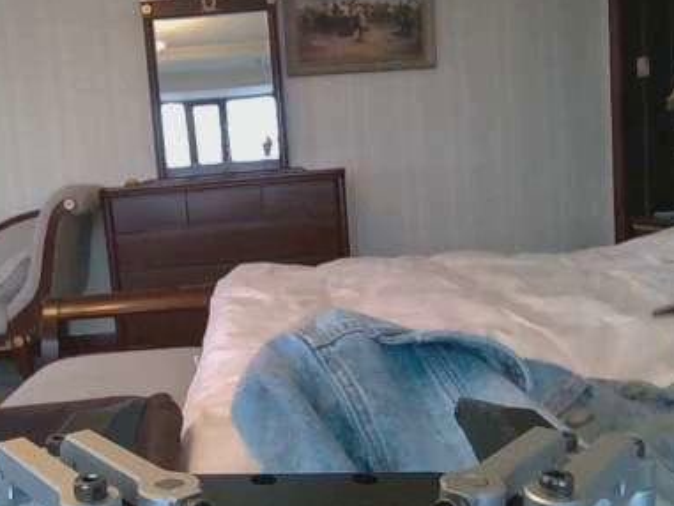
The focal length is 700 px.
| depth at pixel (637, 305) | 1.07 m |
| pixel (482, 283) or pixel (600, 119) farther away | pixel (600, 119) |
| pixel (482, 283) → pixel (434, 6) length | 2.71 m |
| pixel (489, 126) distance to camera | 3.85 m |
